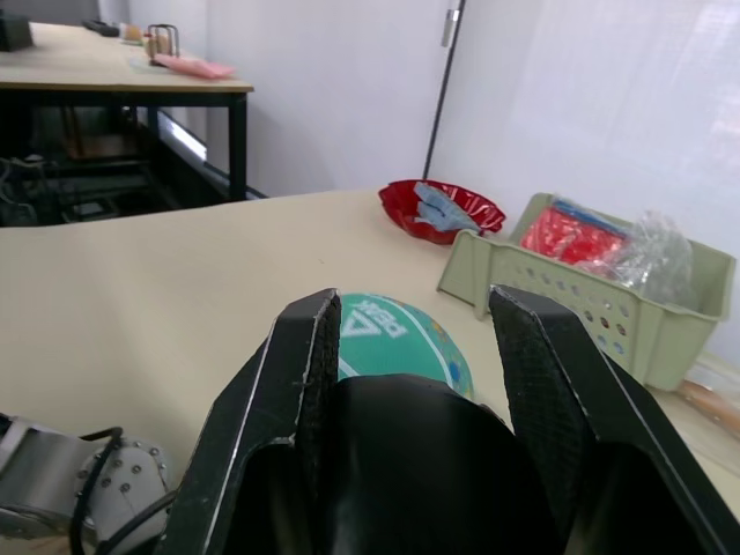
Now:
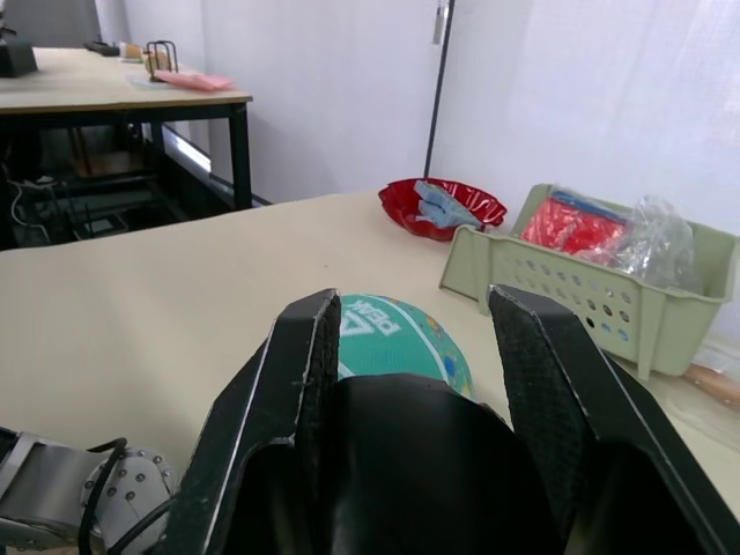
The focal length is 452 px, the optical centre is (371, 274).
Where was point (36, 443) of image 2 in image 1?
[29, 429]
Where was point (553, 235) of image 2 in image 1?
[551, 244]
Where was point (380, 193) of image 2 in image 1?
[381, 192]
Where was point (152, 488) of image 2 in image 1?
[147, 481]
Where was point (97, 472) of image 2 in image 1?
[91, 461]
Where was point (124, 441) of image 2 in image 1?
[120, 430]
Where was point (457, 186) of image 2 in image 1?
[456, 190]
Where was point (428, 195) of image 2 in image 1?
[428, 198]
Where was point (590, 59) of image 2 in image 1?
[596, 72]
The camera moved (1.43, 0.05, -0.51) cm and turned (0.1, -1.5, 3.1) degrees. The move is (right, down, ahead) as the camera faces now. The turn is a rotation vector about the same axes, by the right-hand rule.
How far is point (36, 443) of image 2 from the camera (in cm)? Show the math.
Same point in image 1: (29, 429)
Lens distortion: too large to triangulate
Depth by eye: about 29.2 cm
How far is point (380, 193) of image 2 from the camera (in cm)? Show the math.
Same point in image 1: (381, 192)
Lens distortion: small
Corrected for the turn = (381, 192) rotated by (-0.1, 1.5, -3.1) degrees = (388, 192)
Parallax in x = 388 - 380 = 8 px, too small to triangulate
Depth by eye: about 87.5 cm
